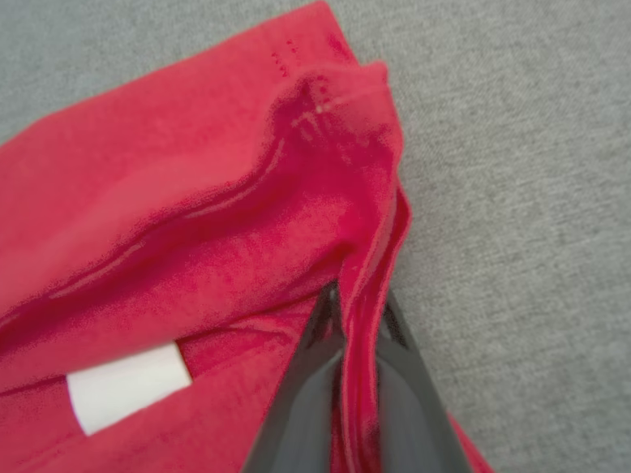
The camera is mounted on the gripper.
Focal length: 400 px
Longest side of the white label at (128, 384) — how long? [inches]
I'd guess 1.1 in.
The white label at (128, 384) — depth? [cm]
Roughly 9.2 cm from the viewpoint.
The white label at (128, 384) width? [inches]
Around 0.5 in across.
